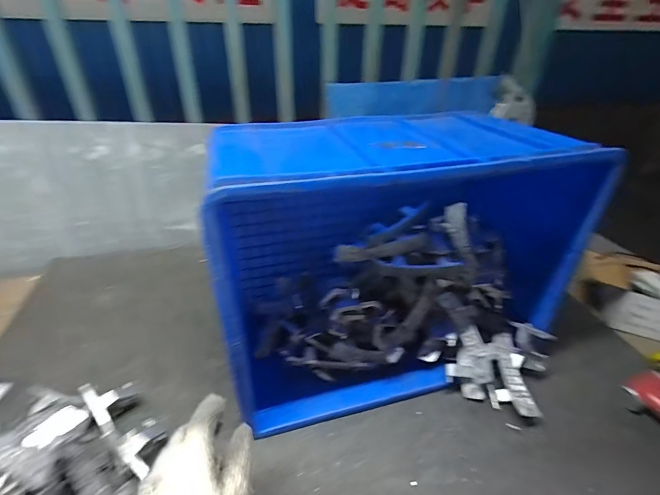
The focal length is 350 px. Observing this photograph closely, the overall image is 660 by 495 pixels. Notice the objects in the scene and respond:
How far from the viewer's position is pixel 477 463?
1.681 ft

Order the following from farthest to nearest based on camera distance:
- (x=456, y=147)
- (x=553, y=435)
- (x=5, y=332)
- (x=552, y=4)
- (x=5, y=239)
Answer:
(x=552, y=4) → (x=5, y=239) → (x=5, y=332) → (x=553, y=435) → (x=456, y=147)

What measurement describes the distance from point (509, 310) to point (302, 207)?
1.402 feet

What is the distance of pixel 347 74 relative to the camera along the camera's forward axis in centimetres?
99.6

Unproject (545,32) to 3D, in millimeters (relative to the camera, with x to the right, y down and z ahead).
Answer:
(642, -640, 1055)

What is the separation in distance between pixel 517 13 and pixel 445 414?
1103mm

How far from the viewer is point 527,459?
20.72 inches

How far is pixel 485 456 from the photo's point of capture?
521mm

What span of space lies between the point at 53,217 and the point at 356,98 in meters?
0.814

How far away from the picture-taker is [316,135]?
21.69 inches

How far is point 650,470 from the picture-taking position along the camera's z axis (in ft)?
1.654

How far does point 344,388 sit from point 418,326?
7.12 inches

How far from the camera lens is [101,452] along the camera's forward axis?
0.483 m

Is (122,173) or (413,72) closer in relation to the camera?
(122,173)

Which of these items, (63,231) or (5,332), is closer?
(5,332)

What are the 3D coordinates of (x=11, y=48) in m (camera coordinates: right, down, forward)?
(-0.656, -0.411, 0.729)

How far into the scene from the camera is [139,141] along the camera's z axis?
0.838 m

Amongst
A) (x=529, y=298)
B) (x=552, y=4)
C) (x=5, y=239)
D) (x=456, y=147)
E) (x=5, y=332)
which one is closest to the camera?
(x=456, y=147)

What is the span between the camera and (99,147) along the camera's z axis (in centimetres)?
82.7

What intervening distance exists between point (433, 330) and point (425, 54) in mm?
768

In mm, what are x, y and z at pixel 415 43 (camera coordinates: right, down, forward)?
(236, -562, 972)

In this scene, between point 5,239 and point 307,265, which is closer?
point 307,265

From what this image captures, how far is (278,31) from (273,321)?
69.6 centimetres
